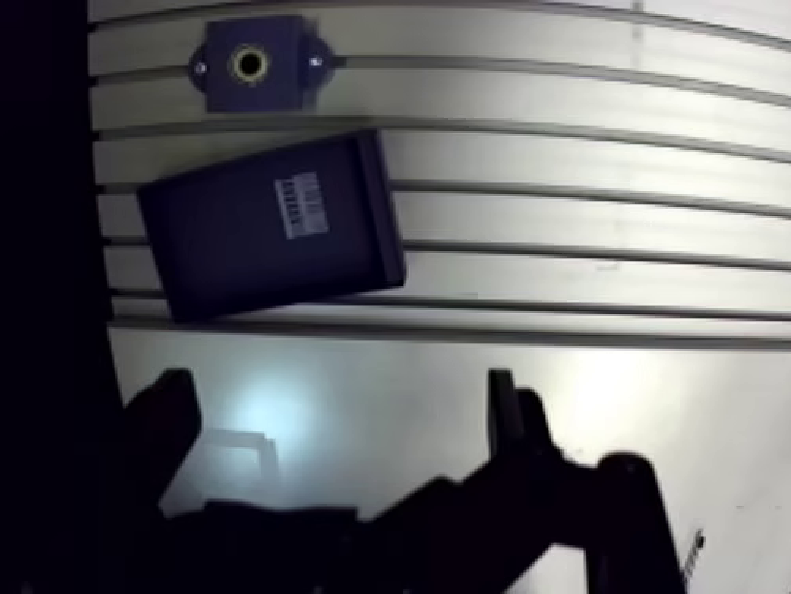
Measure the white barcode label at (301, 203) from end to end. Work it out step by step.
Physical size ≈ 4.8 cm
Edges: (295, 176), (308, 233)
Size in the image = √((308 - 295)² + (233 - 176)²) = 58 px
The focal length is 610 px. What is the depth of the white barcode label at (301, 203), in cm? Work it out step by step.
Depth = focal length · physical size / size in the image = 610 · 4.8 / 58 = 50.5 cm
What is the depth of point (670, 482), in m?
0.570
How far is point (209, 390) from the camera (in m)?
0.538
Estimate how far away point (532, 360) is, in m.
0.523
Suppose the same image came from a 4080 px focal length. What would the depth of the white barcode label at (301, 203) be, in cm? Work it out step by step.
Depth = focal length · physical size / size in the image = 4080 · 4.8 / 58 = 337.7 cm
